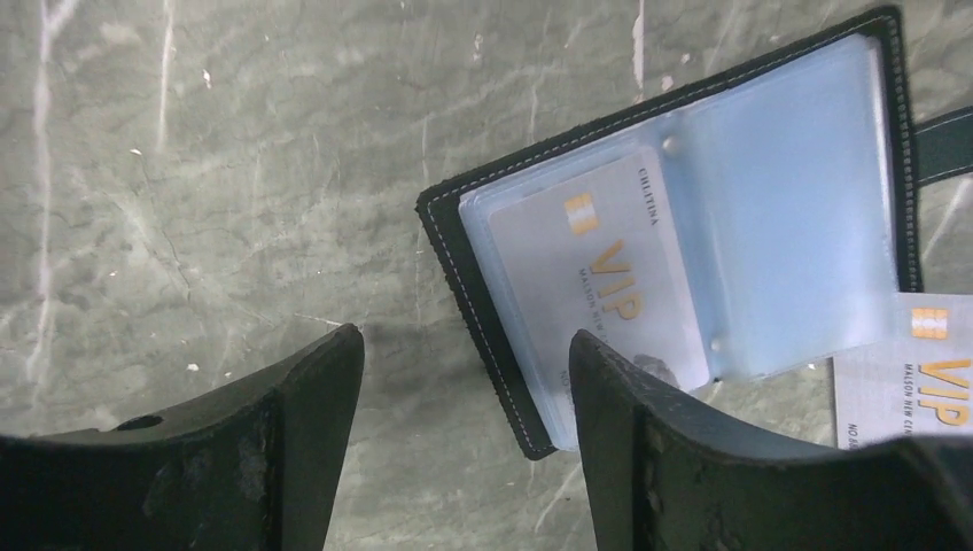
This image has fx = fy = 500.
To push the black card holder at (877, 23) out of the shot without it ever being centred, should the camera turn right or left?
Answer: left
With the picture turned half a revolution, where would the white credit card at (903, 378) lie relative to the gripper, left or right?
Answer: left
